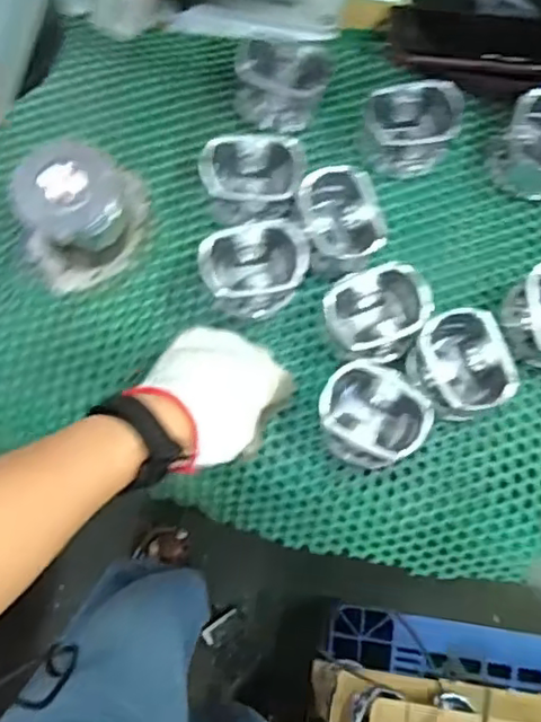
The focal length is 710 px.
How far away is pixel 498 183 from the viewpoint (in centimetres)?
60.7

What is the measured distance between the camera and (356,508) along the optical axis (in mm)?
547

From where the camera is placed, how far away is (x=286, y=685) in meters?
1.186

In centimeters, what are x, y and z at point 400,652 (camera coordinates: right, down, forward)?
(19.2, 43.1, 106.2)

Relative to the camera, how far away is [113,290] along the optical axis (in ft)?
1.845

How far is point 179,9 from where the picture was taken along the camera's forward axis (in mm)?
624

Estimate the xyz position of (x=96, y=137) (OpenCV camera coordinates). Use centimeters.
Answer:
(-14.6, -18.8, 58.5)

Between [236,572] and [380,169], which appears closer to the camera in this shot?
[380,169]

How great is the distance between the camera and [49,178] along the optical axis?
498 millimetres

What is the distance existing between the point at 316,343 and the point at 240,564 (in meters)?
0.779

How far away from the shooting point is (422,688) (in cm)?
94.6

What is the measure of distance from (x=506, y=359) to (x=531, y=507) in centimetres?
11.7

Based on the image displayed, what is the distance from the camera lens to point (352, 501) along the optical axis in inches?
21.47

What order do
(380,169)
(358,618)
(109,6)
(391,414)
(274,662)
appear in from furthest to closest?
(274,662)
(358,618)
(380,169)
(391,414)
(109,6)

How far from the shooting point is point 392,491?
54.3 centimetres

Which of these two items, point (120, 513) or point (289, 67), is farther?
point (120, 513)

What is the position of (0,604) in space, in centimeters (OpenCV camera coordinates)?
(-12.3, 11.1, 32.2)

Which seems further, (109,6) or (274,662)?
(274,662)

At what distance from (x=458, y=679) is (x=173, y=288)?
80.8 cm

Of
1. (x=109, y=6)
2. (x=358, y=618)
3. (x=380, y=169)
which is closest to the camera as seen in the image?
(x=109, y=6)

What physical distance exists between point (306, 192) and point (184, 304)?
0.128 meters

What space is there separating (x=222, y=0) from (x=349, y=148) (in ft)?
0.623

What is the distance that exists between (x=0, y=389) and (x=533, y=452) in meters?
0.410
